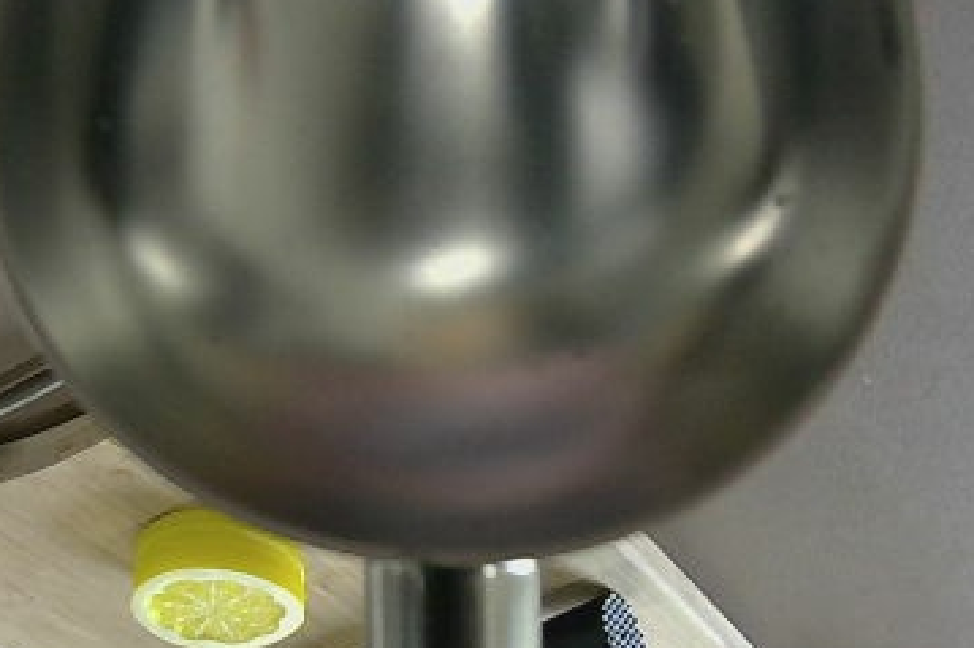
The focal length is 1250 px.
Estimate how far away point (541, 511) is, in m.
0.112
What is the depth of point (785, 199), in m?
0.107
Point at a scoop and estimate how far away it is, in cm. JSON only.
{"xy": [451, 82], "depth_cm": 10.1}
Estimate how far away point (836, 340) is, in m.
0.116
